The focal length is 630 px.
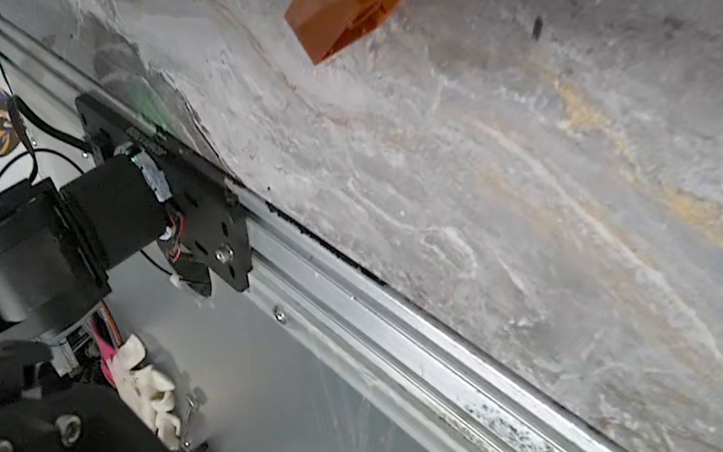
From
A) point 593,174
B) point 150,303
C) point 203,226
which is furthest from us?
point 150,303

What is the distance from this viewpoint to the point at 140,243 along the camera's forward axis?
1.355 ft

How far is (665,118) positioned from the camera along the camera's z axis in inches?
7.25

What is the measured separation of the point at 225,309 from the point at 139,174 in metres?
0.120

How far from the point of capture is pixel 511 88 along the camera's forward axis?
211 mm

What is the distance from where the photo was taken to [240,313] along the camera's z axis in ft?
1.475

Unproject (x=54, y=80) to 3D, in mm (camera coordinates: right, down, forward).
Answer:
(-259, -113, 503)

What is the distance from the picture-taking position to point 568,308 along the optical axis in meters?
0.236

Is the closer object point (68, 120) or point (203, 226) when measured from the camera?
point (203, 226)

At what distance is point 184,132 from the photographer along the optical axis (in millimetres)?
383

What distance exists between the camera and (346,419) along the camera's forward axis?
1.335 ft

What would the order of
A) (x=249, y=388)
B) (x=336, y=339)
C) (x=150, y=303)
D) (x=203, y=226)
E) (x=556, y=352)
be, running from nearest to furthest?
(x=556, y=352), (x=336, y=339), (x=203, y=226), (x=249, y=388), (x=150, y=303)

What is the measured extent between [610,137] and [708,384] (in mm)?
78

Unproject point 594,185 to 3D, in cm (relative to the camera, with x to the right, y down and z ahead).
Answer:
(6.6, -1.0, 20.7)

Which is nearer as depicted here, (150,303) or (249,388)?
(249,388)

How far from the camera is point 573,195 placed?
8.40 inches

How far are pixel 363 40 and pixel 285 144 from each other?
0.270 feet

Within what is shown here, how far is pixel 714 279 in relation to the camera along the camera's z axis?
0.195m

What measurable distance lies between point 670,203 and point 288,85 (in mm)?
159

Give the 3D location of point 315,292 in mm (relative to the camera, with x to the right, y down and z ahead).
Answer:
(-29, 36, 356)

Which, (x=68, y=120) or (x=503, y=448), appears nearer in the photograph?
(x=503, y=448)

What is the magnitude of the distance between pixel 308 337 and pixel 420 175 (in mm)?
162

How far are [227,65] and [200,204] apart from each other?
10.0cm
